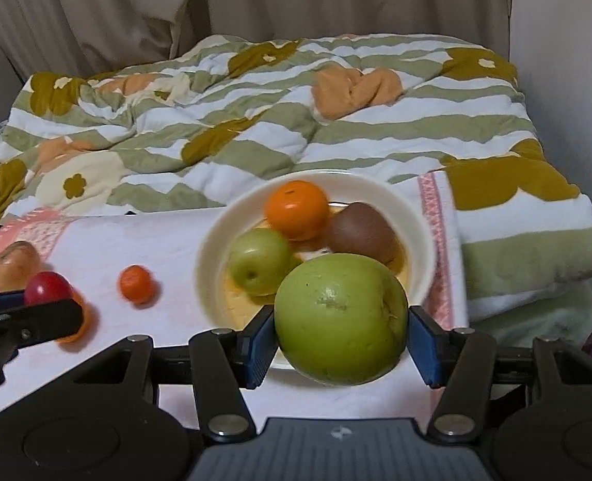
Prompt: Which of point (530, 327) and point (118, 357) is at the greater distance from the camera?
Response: point (530, 327)

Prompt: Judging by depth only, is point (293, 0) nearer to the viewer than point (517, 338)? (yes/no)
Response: no

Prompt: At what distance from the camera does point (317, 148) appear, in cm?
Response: 79.5 cm

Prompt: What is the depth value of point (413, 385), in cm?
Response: 25.2 cm

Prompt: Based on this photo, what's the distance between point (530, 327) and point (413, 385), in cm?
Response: 35.3 cm

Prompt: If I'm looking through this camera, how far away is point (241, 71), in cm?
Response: 110.8 cm

